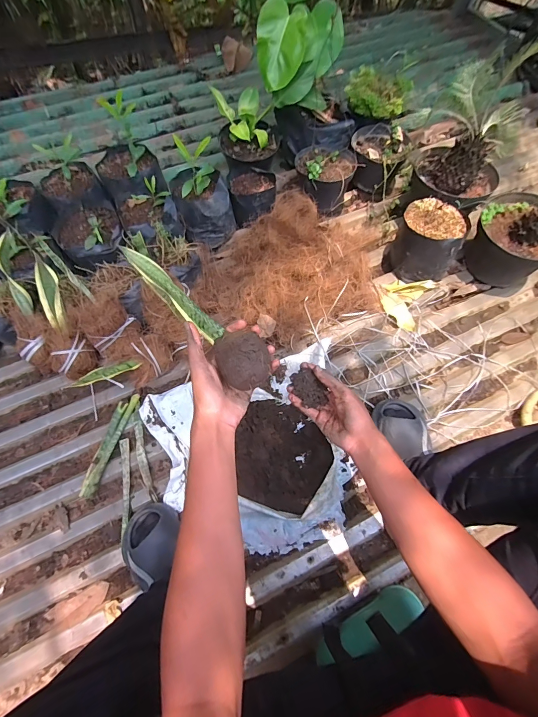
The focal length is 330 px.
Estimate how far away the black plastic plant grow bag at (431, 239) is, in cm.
87.3
